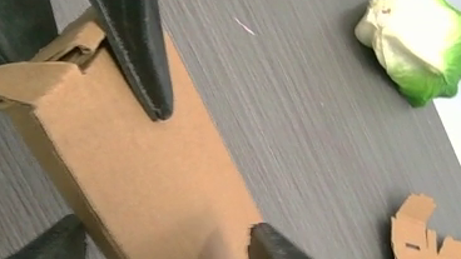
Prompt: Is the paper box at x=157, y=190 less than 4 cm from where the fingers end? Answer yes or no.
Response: yes

